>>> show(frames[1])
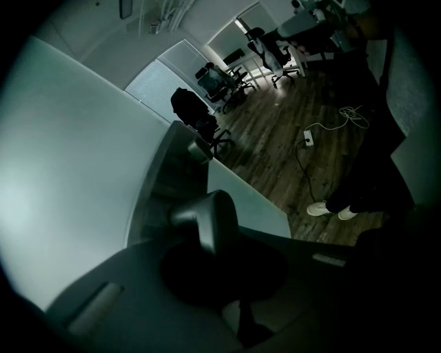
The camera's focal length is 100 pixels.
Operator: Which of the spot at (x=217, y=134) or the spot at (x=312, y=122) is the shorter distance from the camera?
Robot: The spot at (x=312, y=122).
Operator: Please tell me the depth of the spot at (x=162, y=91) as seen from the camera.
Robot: 6.7 ft.
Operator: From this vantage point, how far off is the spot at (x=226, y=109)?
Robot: 8.4 ft.
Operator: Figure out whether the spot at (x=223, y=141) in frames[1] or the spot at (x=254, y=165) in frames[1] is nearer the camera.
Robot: The spot at (x=254, y=165) in frames[1].
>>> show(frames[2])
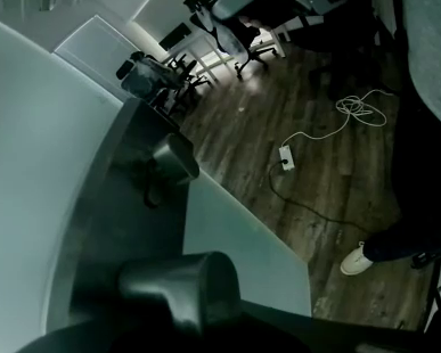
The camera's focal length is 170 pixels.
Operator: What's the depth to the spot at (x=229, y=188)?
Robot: 4.6 ft.
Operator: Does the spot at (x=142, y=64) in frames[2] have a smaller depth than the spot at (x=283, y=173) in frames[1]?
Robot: No.
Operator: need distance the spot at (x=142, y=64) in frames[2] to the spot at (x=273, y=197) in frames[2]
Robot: 8.9 ft.
